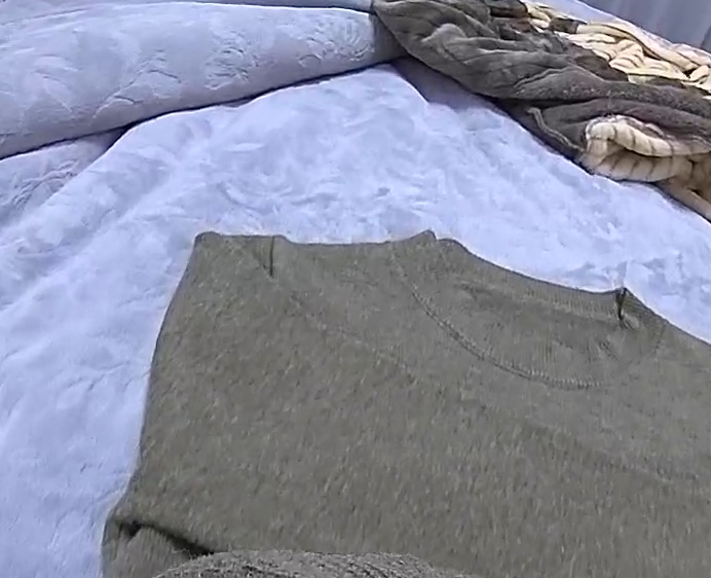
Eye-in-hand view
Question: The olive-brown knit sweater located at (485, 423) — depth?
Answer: 12.0 inches

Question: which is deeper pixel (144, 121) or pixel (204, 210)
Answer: Pixel (144, 121)

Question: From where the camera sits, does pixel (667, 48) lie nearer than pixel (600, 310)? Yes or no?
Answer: No

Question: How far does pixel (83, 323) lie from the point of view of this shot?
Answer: 12.2 inches

